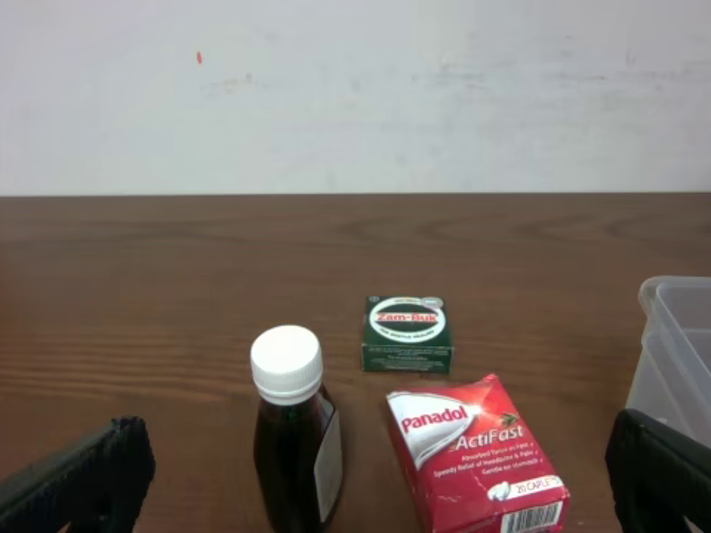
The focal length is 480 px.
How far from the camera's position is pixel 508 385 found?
0.329 m

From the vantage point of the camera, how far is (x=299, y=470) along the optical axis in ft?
0.708

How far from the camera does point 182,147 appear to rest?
23.80 inches

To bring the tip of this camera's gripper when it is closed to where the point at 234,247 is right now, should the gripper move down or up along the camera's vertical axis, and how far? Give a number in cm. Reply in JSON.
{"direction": "up", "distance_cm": 5.4}

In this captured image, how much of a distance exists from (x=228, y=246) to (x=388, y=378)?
0.256 meters

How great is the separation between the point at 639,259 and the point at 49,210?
682 mm

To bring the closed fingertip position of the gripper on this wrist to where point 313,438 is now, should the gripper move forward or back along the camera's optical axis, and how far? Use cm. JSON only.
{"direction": "forward", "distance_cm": 11.9}

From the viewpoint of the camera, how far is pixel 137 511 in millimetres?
92

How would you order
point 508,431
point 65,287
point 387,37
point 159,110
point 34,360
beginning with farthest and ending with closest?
point 159,110 → point 387,37 → point 65,287 → point 34,360 → point 508,431

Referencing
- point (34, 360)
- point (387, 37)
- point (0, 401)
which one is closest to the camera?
point (0, 401)

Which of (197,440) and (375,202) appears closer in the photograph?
(197,440)

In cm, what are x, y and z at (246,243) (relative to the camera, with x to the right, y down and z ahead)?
(-11.6, -2.5, 52.0)

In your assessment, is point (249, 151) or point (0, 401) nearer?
point (0, 401)

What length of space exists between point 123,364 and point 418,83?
416 millimetres

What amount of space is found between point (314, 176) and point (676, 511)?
57.1cm

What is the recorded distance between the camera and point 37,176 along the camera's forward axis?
2.099 feet

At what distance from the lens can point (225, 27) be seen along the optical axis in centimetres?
52.9

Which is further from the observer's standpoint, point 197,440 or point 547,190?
point 547,190

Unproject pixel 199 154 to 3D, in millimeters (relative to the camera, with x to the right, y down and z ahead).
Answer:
(-196, -140, 608)

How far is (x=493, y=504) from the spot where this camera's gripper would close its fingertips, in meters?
0.158

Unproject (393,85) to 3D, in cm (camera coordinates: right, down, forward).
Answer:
(4.3, -20.7, 54.8)

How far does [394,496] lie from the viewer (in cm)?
26.2

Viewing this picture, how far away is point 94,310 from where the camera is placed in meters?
0.425

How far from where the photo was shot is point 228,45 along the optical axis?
538 mm

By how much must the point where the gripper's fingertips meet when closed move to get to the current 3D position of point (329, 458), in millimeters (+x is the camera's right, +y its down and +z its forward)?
(-14, 61, 142)

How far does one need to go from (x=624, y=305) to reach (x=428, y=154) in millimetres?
289

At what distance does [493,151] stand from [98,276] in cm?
45.7
